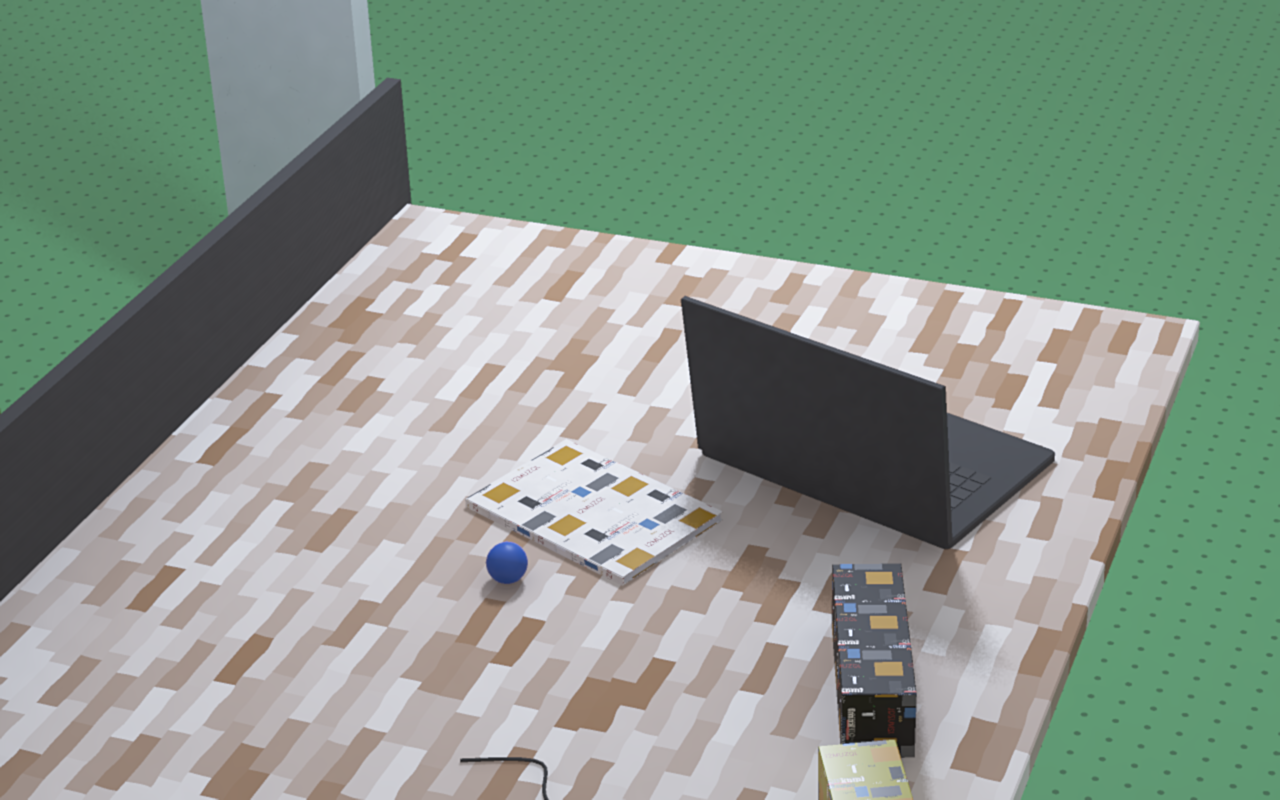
distance camera to the box near (873, 656) (m): 2.28
the laptop near (847, 429) vs pixel (1255, 451) nearer: laptop near (847, 429)
the book near (594, 511) distance to camera (m): 2.62
Euclidean distance the laptop near (847, 429) to the ball near (506, 562) (m): 0.37
the book near (594, 511) / the box near (873, 656) distance (m): 0.44
pixel (903, 700) distance from viewpoint (m): 2.24
depth to pixel (969, 486) (m): 2.64
